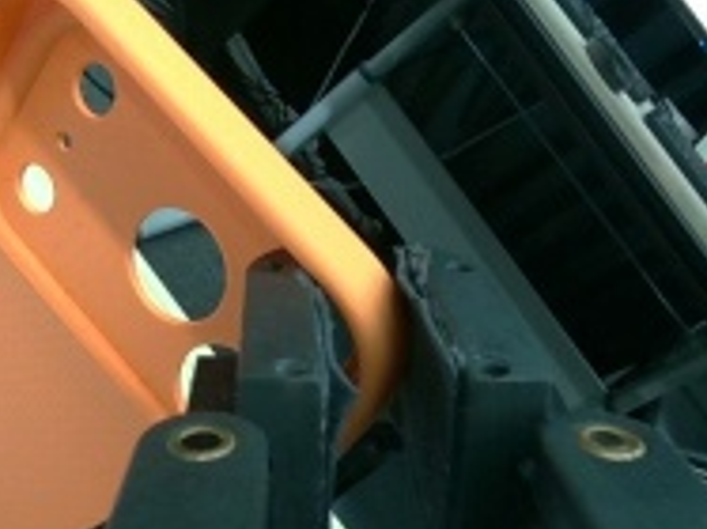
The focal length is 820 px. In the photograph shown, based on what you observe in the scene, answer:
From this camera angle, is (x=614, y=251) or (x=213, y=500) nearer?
(x=213, y=500)

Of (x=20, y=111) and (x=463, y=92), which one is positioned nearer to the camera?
(x=20, y=111)

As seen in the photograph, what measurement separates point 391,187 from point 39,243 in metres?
1.49

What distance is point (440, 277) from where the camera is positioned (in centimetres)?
9.8

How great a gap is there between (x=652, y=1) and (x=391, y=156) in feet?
2.12

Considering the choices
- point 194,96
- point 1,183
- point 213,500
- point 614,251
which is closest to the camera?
point 213,500

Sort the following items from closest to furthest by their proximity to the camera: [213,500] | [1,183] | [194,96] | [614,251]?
[213,500] → [194,96] → [1,183] → [614,251]

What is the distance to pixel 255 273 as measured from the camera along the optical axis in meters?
0.09

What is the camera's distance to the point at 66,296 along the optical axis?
0.11m

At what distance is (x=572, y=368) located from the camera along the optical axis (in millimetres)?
1570

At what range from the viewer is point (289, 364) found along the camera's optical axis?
0.251ft

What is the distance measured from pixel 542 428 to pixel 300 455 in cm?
2.2

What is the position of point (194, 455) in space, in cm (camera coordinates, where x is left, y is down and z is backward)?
(1.3, 1.6, -6.6)

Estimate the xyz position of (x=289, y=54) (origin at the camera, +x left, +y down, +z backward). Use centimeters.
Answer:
(14.2, -45.4, -177.4)

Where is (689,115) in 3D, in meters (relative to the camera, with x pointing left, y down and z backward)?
(-0.669, -0.299, -1.698)

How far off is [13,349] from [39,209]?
26 millimetres

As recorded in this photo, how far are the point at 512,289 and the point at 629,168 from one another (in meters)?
0.72

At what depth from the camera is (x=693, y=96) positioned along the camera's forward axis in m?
1.72

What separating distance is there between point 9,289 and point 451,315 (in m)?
0.07

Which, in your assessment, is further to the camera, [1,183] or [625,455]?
[1,183]

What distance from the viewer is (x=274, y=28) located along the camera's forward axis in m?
1.77

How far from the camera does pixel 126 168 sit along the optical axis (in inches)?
3.90

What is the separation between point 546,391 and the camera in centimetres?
7.6
